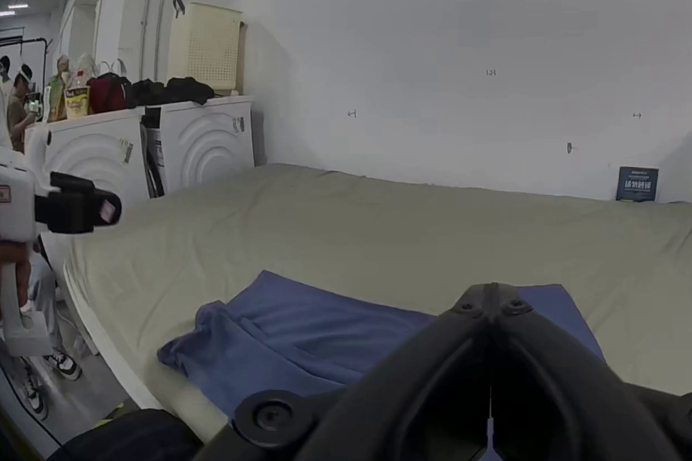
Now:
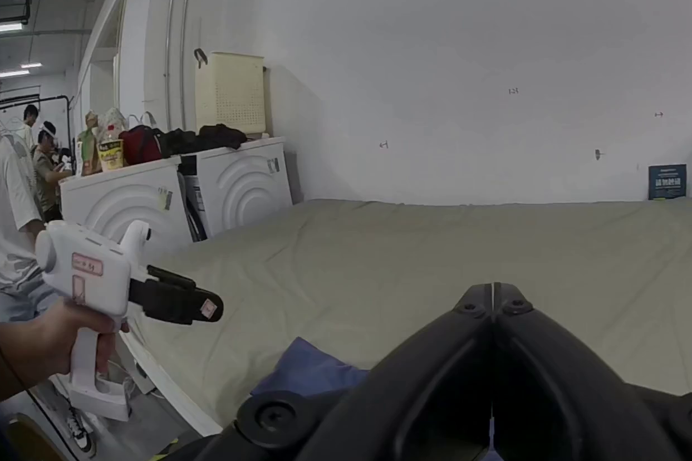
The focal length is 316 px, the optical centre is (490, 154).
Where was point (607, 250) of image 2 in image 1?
[567, 248]
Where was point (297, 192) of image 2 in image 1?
[260, 154]
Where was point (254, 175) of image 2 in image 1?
[217, 133]
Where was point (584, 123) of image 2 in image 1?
[559, 114]
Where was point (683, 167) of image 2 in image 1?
[655, 172]
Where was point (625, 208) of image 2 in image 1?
[591, 206]
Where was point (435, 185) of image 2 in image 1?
[400, 161]
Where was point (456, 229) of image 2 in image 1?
[415, 208]
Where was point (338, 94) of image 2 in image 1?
[312, 58]
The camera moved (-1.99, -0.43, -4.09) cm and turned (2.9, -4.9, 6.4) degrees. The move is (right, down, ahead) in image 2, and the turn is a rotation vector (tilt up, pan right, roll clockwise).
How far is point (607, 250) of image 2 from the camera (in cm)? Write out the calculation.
Same point in image 1: (567, 248)
Lens distortion: too large to triangulate
Depth ≈ 77.1 cm
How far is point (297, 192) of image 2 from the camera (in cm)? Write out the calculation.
Same point in image 1: (260, 154)
Lens distortion: too large to triangulate
Depth ≈ 168.1 cm
